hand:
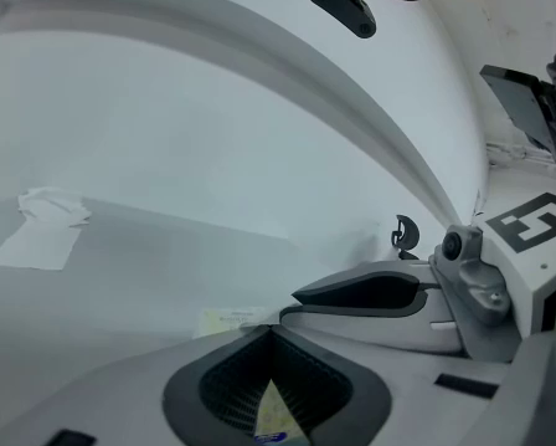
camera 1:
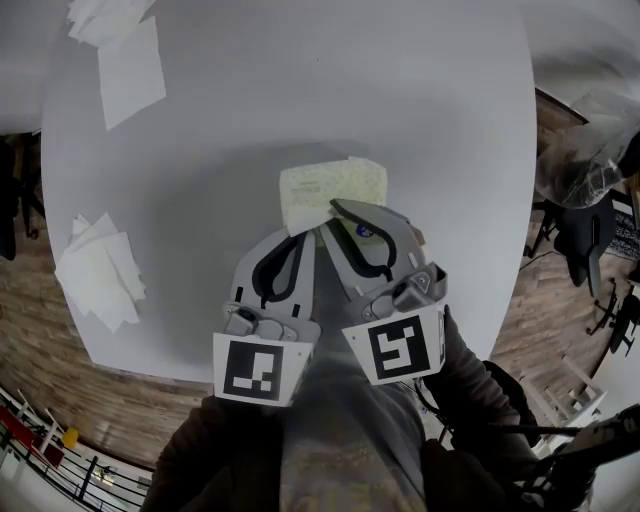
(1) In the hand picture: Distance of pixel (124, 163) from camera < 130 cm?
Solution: Yes.
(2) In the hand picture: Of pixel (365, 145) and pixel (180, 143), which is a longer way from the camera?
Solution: Pixel (365, 145).
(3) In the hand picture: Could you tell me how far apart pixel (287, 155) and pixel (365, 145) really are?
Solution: 51.7 cm.
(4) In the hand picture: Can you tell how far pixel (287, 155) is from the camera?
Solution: 79.6 cm.
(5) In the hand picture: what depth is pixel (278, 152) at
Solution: 77.5 cm.
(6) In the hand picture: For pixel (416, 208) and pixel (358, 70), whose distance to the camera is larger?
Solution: Pixel (416, 208).
